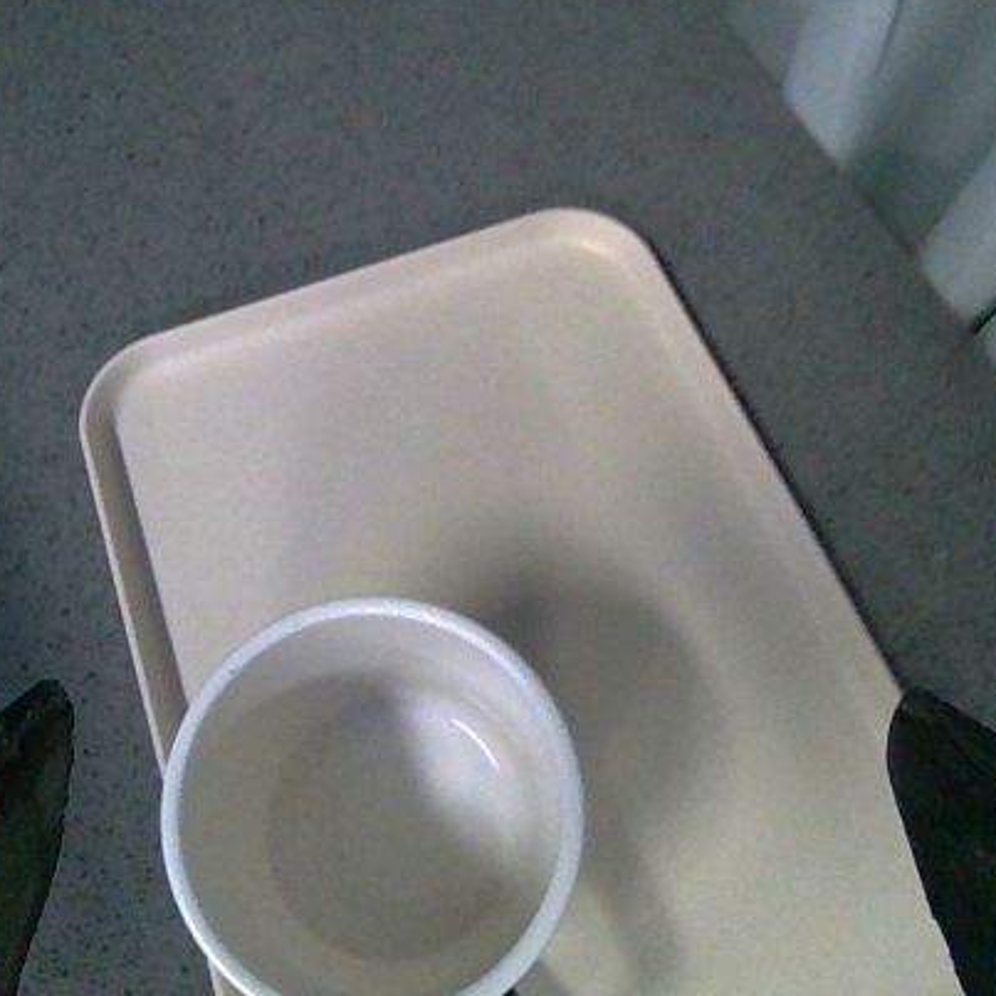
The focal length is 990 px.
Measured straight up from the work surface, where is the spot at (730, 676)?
~0.0in.
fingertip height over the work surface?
~8.3in.
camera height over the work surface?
~12.3in.
